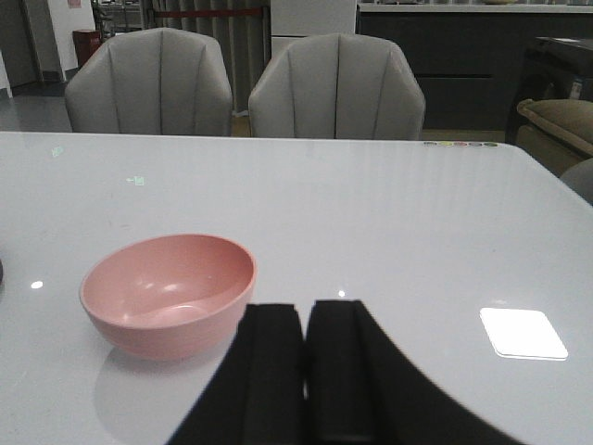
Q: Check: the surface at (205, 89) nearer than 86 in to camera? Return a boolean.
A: True
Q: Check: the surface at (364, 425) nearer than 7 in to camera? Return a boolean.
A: True
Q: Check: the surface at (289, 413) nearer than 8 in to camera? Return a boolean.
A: True
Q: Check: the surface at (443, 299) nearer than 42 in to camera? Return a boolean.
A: True
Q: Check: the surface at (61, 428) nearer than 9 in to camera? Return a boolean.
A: False
